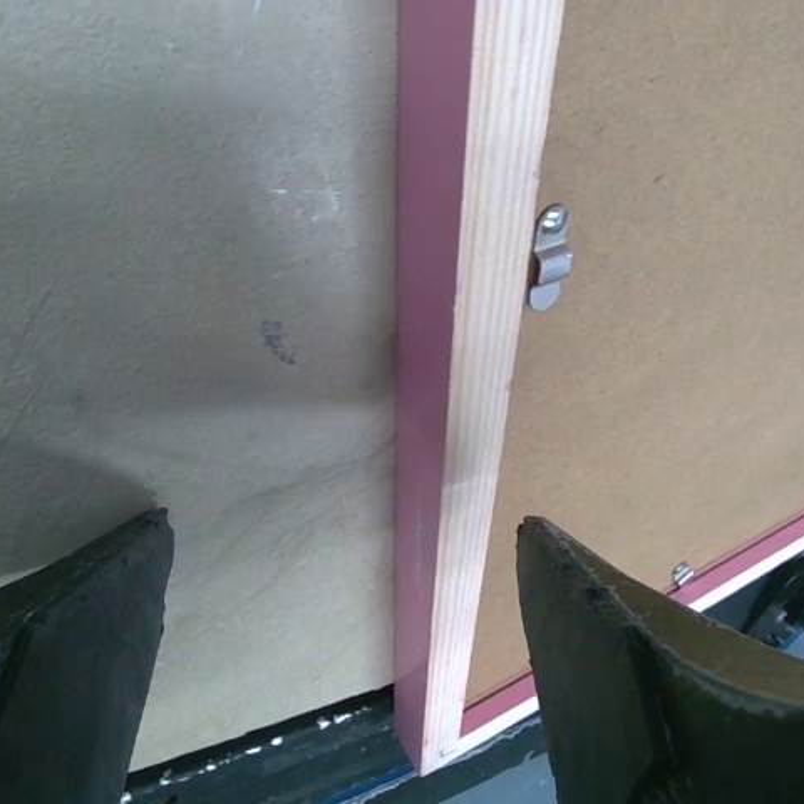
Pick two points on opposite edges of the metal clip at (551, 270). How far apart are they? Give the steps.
Physical size ≈ 2.2 cm
Edges: (548, 306), (557, 204)
Apparent size = sqrt((557 - 548)^2 + (306 - 204)^2) = 102 px
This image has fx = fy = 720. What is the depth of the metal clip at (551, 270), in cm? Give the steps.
Distance = focal length * physical size / apparent size = 720 * 2.2 / 102 = 15.5 cm
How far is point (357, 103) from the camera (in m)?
0.117
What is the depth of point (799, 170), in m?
0.177
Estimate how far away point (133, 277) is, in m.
0.116
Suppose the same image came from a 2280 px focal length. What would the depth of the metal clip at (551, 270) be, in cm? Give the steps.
Distance = focal length * physical size / apparent size = 2280 * 2.2 / 102 = 49.2 cm
